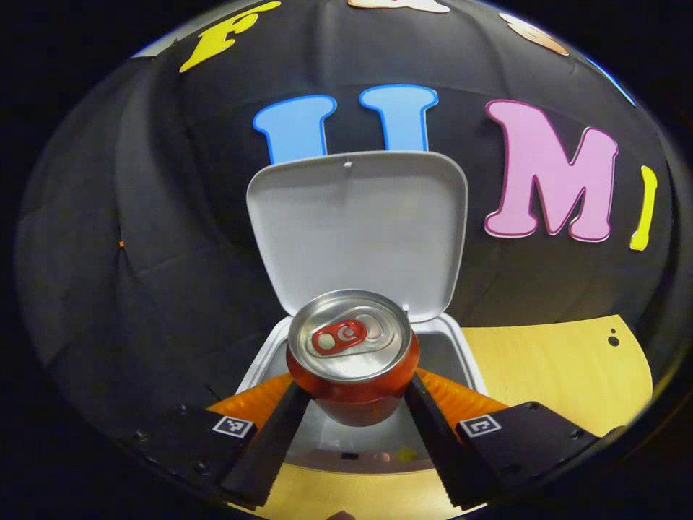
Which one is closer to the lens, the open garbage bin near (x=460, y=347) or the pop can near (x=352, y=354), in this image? the pop can
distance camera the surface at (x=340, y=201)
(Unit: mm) 184 mm
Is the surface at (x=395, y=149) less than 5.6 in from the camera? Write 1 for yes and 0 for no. 0
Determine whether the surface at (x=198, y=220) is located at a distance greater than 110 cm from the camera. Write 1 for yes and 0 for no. 0
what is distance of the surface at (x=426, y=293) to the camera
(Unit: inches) 8.8 in
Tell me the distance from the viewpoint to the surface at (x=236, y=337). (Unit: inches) 26.6 in
